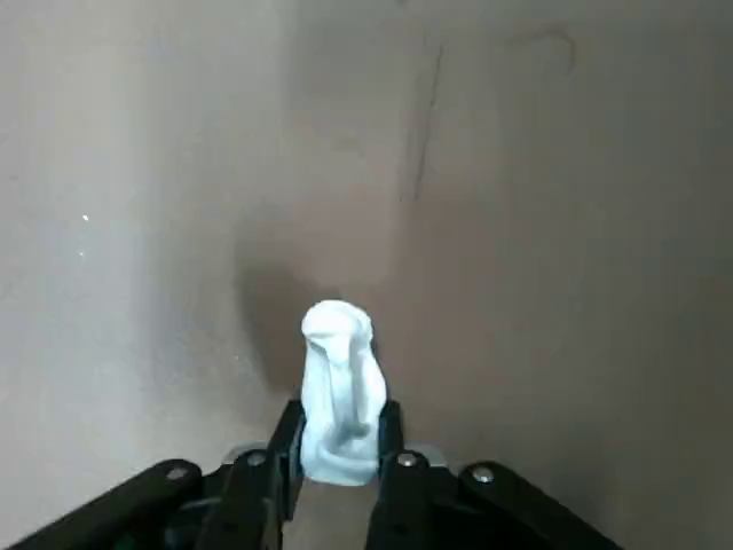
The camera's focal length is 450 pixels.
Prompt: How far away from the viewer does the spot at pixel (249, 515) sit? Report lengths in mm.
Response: 81 millimetres.

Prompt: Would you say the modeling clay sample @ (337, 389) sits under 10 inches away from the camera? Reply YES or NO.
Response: YES

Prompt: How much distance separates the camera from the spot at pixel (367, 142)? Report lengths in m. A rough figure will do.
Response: It's about 0.14 metres away.

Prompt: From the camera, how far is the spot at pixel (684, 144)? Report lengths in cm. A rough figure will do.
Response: Its depth is about 13 centimetres.

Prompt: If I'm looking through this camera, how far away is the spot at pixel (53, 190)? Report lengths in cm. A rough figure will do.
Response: It's roughly 14 centimetres from the lens.

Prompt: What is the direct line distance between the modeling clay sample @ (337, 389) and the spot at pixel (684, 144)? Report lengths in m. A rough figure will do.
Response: They're about 0.13 metres apart.

